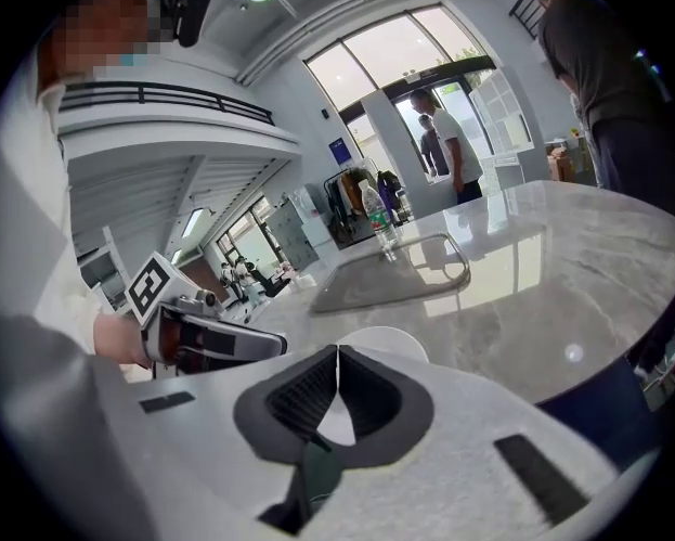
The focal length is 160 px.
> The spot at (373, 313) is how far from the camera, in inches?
11.2in or so.
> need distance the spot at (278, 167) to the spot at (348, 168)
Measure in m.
About 1.600m, straight-line.
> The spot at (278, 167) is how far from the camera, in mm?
It's roughly 3072mm from the lens.
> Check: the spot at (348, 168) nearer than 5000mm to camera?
yes
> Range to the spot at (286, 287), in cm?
Around 69.9cm.
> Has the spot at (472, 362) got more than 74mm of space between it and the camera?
yes
